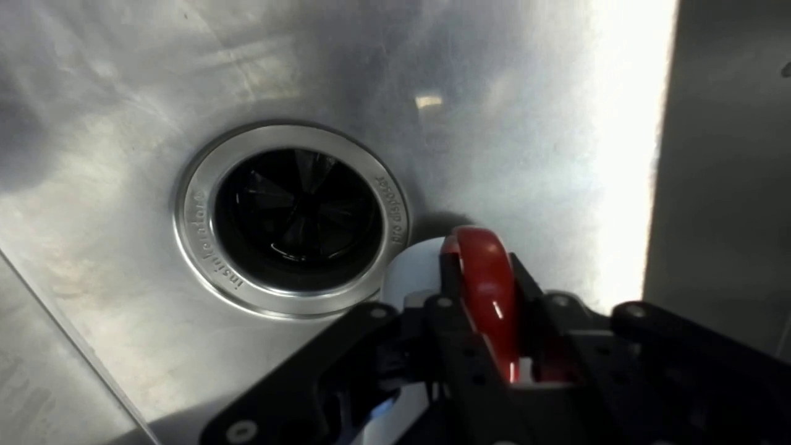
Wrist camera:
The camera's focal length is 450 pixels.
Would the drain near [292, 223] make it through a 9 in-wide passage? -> yes
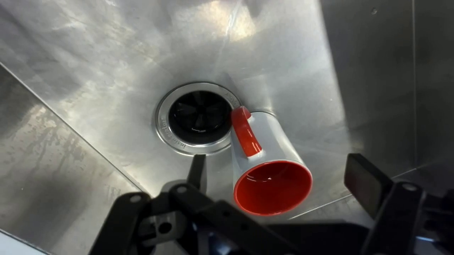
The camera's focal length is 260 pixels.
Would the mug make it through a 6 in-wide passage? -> yes
